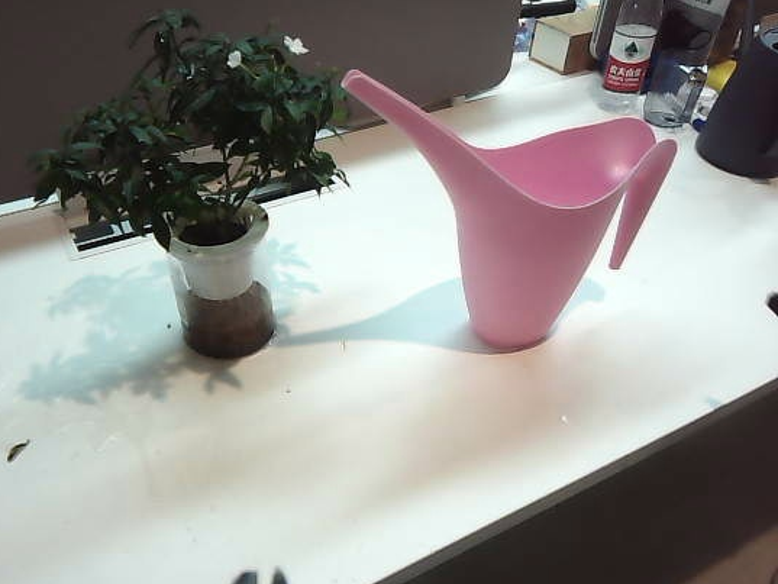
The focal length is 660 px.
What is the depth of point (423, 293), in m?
0.78
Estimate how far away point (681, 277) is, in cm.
79.8
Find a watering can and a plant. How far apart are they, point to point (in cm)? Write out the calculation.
Watering can: at (535, 203), depth: about 55.3 cm
Plant: at (235, 97), depth: about 49.2 cm
Gap in the image plane: about 25.2 cm
Depth gap = 55.3 - 49.2 = 6.1 cm
Total distance = sqrt(gap in the image plane^2 + depth gap^2) = sqrt(25.2^2 + 6.1^2) = 25.9 cm
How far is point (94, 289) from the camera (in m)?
0.80
